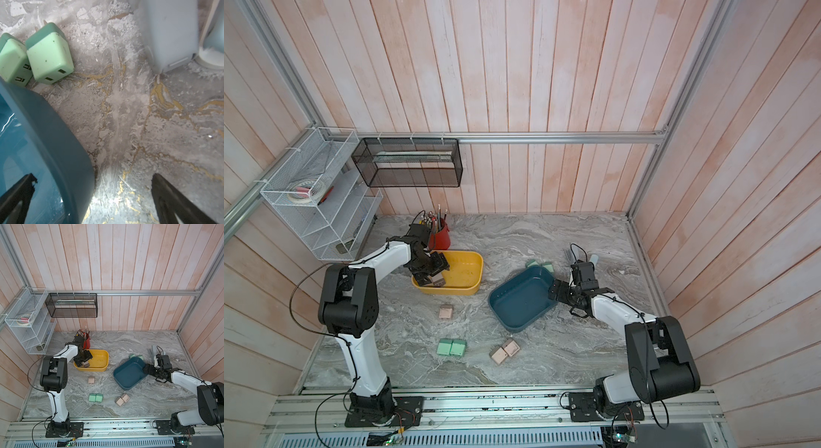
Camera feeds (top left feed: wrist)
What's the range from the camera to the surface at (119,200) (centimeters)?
12.3 cm
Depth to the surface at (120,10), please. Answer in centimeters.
12.7 cm
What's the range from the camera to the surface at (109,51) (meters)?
0.128 m
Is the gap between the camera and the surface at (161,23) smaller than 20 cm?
yes
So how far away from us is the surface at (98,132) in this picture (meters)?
0.129 m
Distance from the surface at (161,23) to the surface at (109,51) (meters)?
0.060 m
